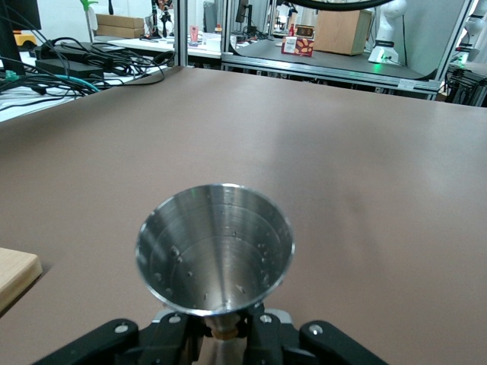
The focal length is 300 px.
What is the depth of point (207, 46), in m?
1.891
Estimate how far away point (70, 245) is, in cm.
26.0
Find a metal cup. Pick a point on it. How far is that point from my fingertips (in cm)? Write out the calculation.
Where the fingertips would meet: at (227, 297), depth: about 16.4 cm
Metal cup: at (215, 247), depth: about 12.9 cm
Ahead = object depth - fingertip depth = 12.9 - 16.4 = -3.5 cm
Right of the fingertips: about -0.3 cm
Down from the fingertips: about -3.5 cm
Total distance = sqrt(ahead^2 + right^2 + down^2) = sqrt((-3.5)^2 + (-0.3)^2 + (-3.5)^2) = 5.0 cm
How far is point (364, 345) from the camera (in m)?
0.204
